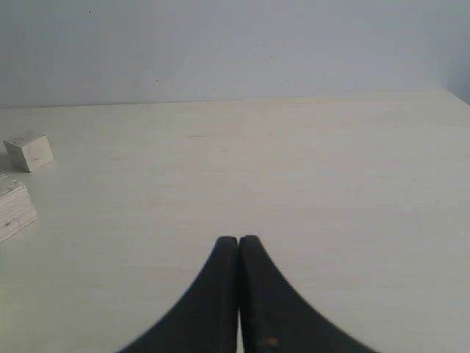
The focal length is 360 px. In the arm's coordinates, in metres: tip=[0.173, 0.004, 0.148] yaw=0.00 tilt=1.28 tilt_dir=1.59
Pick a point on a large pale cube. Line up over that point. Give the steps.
Large pale cube: at (17, 209)
Spot straight below the gripper: below the image
Error right in the image ≈ -0.236 m
Error up in the image ≈ 0.207 m
Image right, in the arm's axes = (cos(yaw), sin(yaw)) = (cos(0.00), sin(0.00)) = (1.000, 0.000)
Image up, in the arm's axes = (-sin(yaw), cos(yaw)) = (0.000, 1.000)
Move = error right × image right + error up × image up = -0.236 × (1.000, 0.000) + 0.207 × (0.000, 1.000) = (-0.236, 0.207) m
Target = tip + move = (0.173, 0.004) + (-0.236, 0.207) = (-0.063, 0.211) m
Length of the move = √((-0.236)² + 0.207²) = 0.314 m
Lined up to begin with (within 0.02 m)? 0.314 ≥ 0.02, so no
